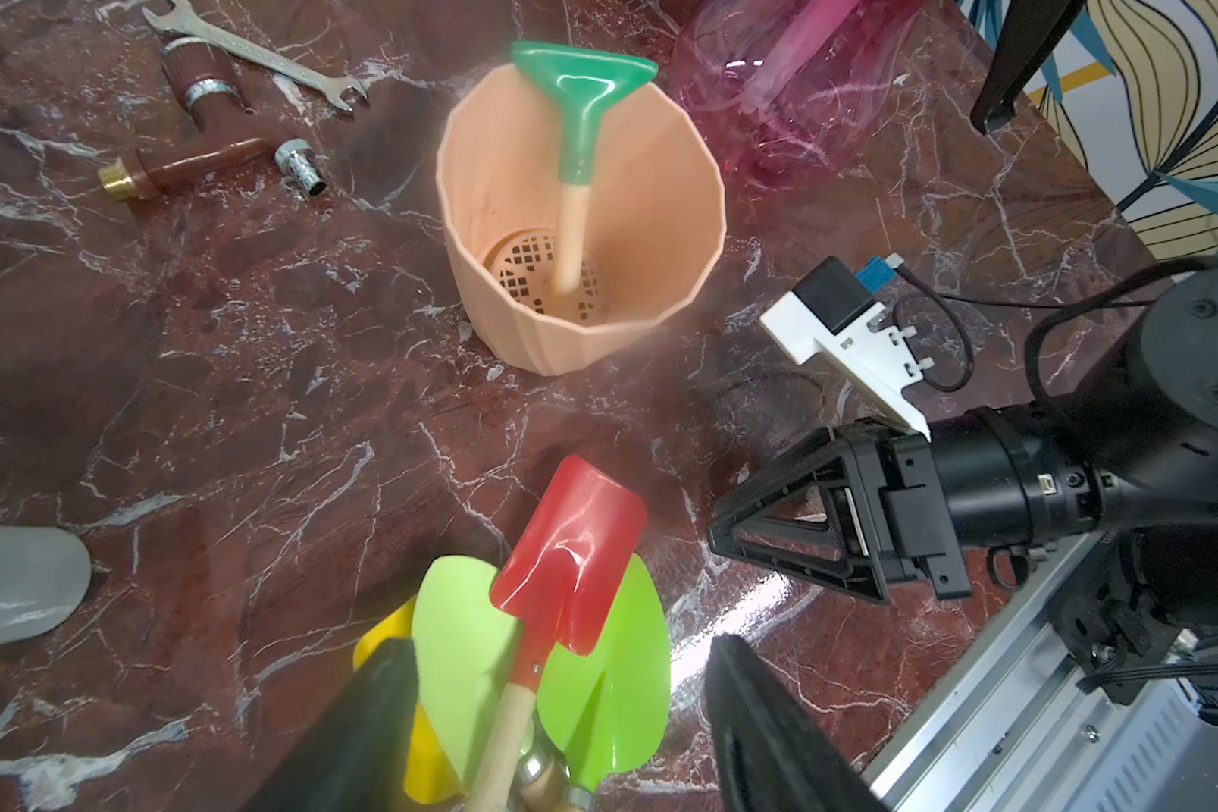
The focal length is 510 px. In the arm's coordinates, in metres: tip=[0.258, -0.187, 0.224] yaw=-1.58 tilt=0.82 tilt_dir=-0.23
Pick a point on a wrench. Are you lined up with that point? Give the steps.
Wrench: pixel (178, 20)
Where the gripper would land if it went straight down: (476, 587)
Offset right in the picture ≈ -0.214 m
Offset up in the picture ≈ 0.333 m
Picture right, in the arm's axes = (cos(yaw), sin(yaw)) = (cos(-1.58), sin(-1.58)) = (-0.009, -1.000)
Picture up, in the arm's axes = (-sin(yaw), cos(yaw)) = (1.000, -0.009)
Move = offset right · picture right + offset up · picture up = -0.214 · (-0.009, -1.000) + 0.333 · (1.000, -0.009) = (0.335, 0.211) m
Target = tip + move = (0.258, -0.187) + (0.335, 0.211) = (0.593, 0.024) m
Length of the move = √(0.335² + 0.211²) = 0.396 m
Lined up (within 0.02 m)? 0.396 ≥ 0.02, so no
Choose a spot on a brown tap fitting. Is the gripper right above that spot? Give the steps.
Brown tap fitting: pixel (239, 137)
Where the gripper would land if it went straight down: (476, 587)
Offset right in the picture ≈ -0.157 m
Offset up in the picture ≈ 0.244 m
Picture right, in the arm's axes = (cos(yaw), sin(yaw)) = (cos(-1.58), sin(-1.58)) = (-0.009, -1.000)
Picture up, in the arm's axes = (-sin(yaw), cos(yaw)) = (1.000, -0.009)
Move = offset right · picture right + offset up · picture up = -0.157 · (-0.009, -1.000) + 0.244 · (1.000, -0.009) = (0.245, 0.155) m
Target = tip + move = (0.258, -0.187) + (0.245, 0.155) = (0.503, -0.032) m
Length of the move = √(0.245² + 0.155²) = 0.290 m
Lined up (within 0.02 m)? 0.290 ≥ 0.02, so no
